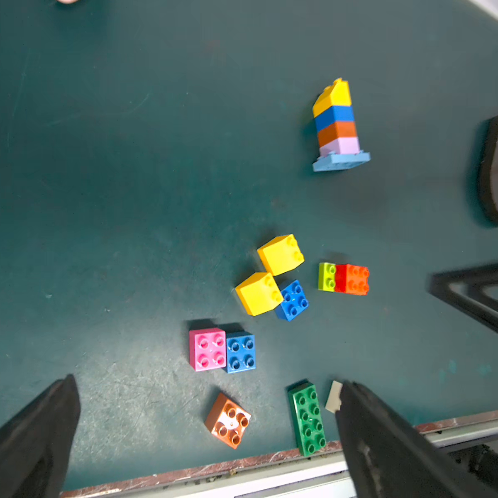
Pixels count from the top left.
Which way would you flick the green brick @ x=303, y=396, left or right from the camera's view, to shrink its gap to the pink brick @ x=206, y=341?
left
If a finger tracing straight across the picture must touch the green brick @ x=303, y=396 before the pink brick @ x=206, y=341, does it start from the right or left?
right
